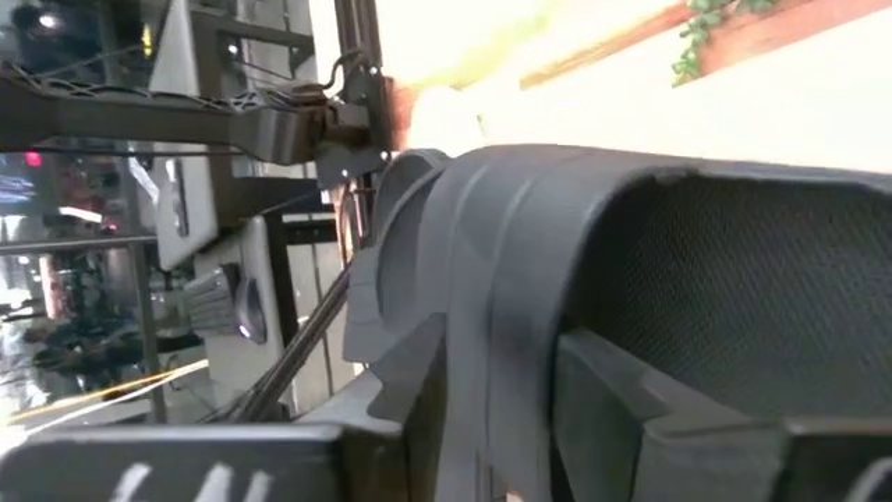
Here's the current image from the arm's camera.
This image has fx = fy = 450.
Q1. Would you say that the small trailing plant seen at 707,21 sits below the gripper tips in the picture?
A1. No.

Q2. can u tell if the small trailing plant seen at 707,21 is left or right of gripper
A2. It's right for the small trailing plant seen at 707,21.

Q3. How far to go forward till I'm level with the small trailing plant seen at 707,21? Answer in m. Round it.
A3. 0.24 metres forward.

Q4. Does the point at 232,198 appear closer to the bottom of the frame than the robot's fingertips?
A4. No.

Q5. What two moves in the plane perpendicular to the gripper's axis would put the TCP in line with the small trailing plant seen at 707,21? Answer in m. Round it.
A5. The sideways and vertical offset from the gripper's axis to the small trailing plant seen at 707,21 is 0.16 metres right and 0.09 metres up.

